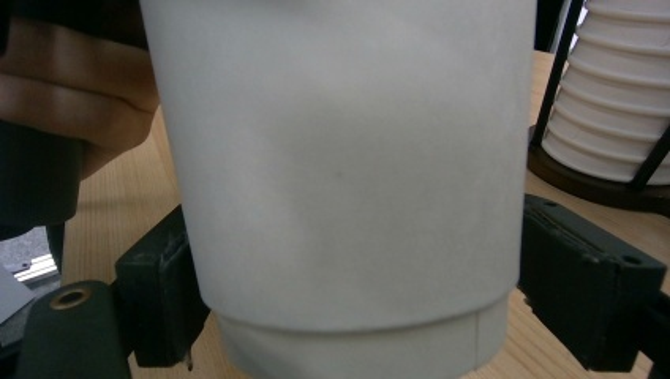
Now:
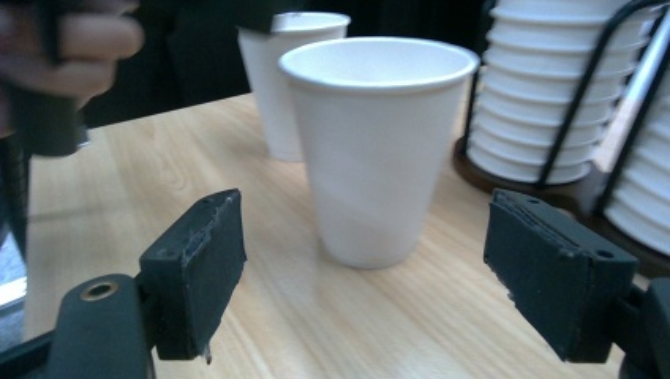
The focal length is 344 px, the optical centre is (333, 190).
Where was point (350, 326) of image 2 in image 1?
hidden
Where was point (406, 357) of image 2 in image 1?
out of view
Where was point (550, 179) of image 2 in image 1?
[653, 179]
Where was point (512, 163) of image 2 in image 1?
[600, 157]
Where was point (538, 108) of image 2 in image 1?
[644, 91]
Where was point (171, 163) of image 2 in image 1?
hidden
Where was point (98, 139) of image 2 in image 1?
hidden
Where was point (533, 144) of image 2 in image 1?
[631, 136]
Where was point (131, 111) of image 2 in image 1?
hidden
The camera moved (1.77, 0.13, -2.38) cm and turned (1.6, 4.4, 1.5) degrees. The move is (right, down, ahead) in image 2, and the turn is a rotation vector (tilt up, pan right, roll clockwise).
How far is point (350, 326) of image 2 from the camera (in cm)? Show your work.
In image 1: hidden, so can't triangulate
Estimated depth ≈ 16.6 cm
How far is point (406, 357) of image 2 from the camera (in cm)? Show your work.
In image 1: out of view, so can't triangulate
Estimated depth ≈ 15.3 cm
